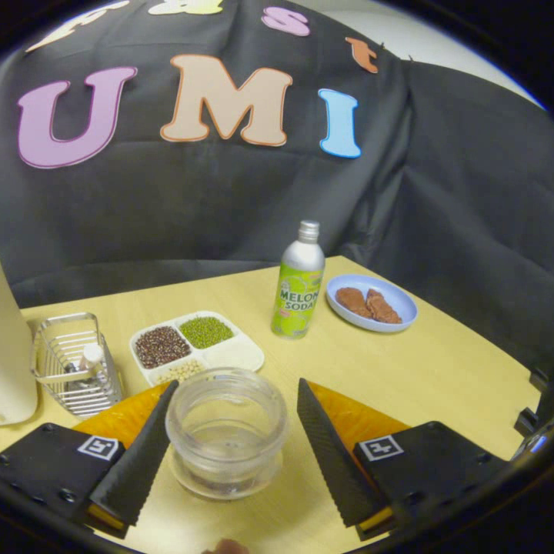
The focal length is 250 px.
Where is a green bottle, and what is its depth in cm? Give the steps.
Pixel: (303, 258)
Endpoints: (279, 275), (321, 283)
Size in pixels = sqrt((321 - 279)^2 + (283 - 275)^2) = 43 px
Physical size ≈ 5.5 cm
Distance = focal length * physical size / size in pixels = 250 * 5.5 / 43 = 32.0 cm
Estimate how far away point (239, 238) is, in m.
0.670
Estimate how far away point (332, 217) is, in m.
0.744
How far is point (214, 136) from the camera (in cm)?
48.5
